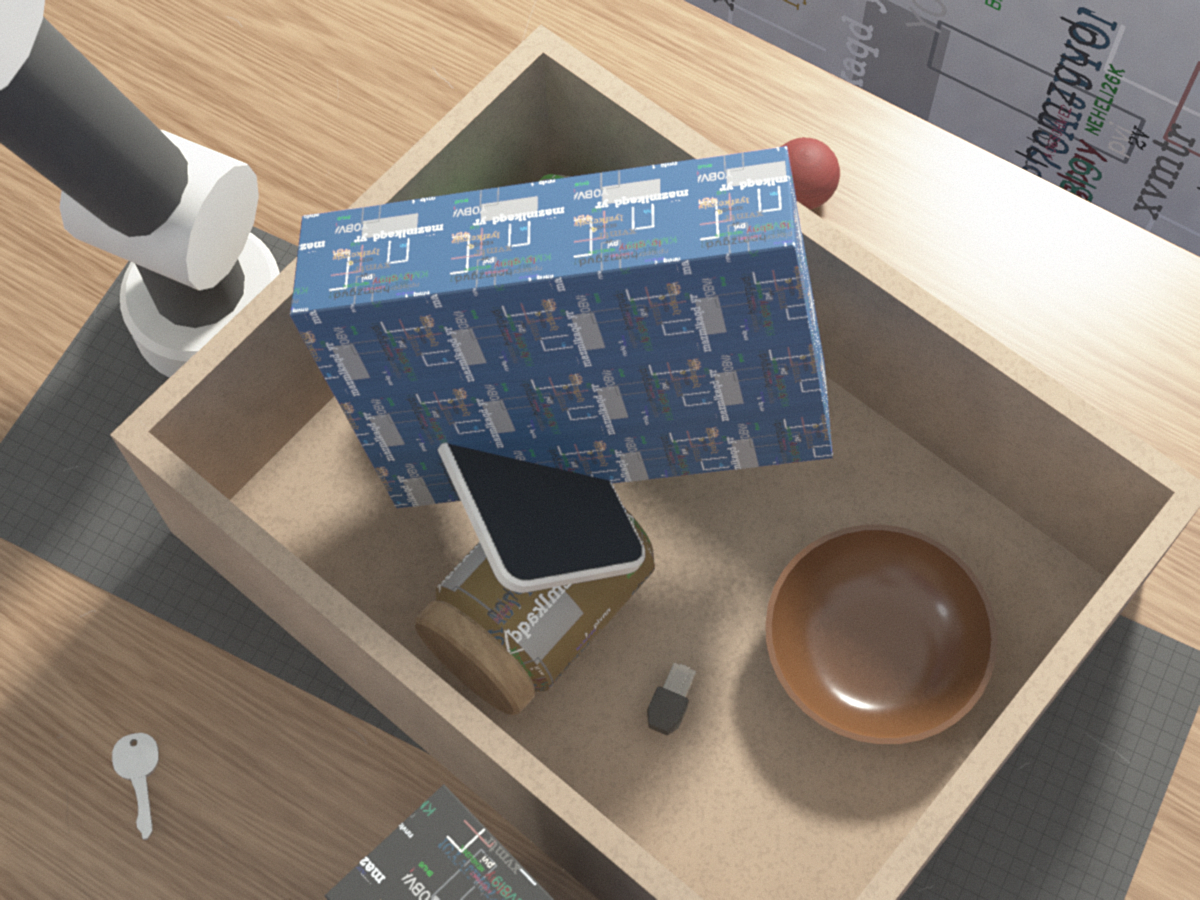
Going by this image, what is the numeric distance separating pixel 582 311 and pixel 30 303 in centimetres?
39.3

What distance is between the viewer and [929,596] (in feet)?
2.988

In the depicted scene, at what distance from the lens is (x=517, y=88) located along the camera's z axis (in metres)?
0.921

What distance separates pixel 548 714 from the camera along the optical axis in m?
0.897

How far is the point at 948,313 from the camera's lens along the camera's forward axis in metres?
0.853

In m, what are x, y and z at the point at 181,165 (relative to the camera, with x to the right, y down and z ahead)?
(-0.195, -0.133, 0.849)

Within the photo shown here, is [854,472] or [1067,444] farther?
[854,472]

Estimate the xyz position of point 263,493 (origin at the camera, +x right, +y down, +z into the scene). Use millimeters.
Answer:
(-175, 23, 949)

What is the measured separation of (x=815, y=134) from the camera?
1.040 meters

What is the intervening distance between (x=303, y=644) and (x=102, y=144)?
0.277 metres

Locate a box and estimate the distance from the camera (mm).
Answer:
(573,324), 765 mm

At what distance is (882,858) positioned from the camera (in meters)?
0.866

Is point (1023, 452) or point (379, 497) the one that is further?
point (379, 497)

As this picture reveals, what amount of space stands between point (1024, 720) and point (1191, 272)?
1.122ft

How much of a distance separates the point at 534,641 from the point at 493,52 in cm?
39.2

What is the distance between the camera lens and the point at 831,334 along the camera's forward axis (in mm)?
931

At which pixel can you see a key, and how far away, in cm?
[138,772], 88.9 cm

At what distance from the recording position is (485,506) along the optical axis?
82.3cm

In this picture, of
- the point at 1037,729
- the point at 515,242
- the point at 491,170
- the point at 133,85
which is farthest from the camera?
the point at 133,85
